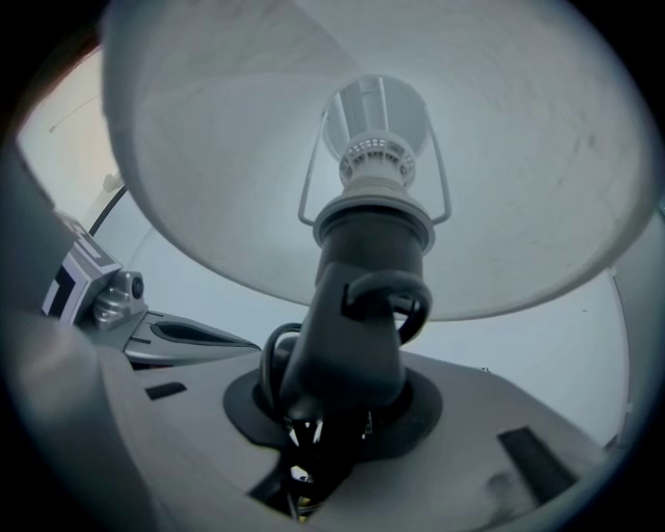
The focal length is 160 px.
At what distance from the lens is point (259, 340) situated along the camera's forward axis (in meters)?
0.685

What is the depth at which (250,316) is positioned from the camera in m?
0.644

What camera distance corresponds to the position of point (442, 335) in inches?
29.43

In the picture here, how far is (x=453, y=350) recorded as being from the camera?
26.97 inches

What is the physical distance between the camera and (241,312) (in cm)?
60.0

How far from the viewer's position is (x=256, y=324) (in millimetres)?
672
